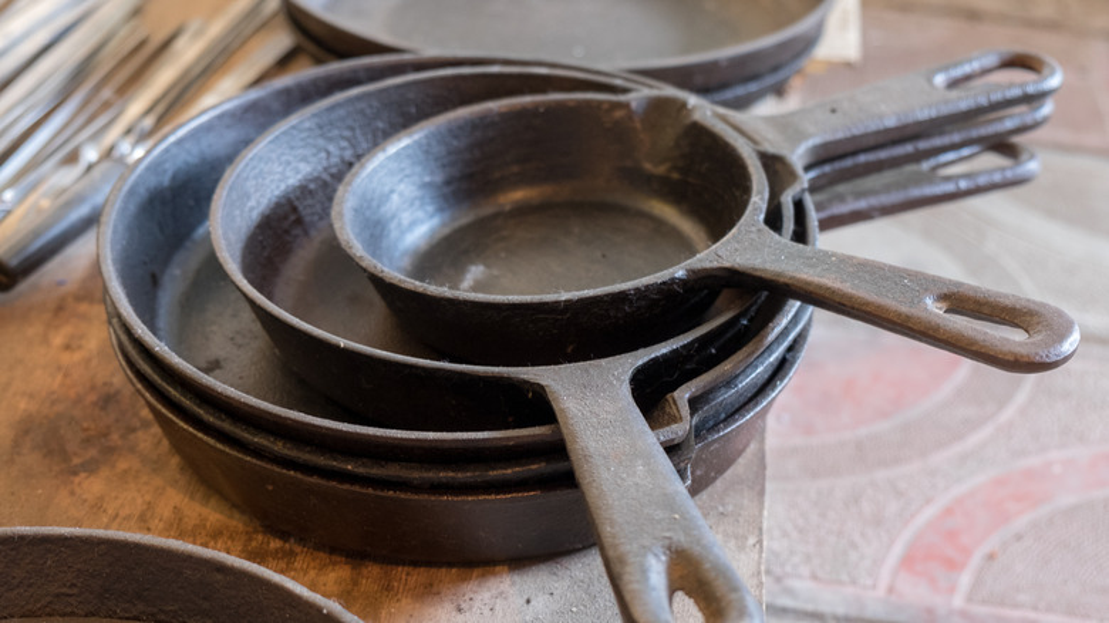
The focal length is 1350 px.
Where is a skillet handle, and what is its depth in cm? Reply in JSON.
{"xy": [907, 302], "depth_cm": 40.8}
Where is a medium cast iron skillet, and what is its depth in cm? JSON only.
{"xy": [664, 185], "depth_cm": 54.6}
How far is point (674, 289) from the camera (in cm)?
43.9
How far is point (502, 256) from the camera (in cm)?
52.6
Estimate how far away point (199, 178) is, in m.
0.539
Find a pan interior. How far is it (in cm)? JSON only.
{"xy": [548, 196], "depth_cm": 55.8}
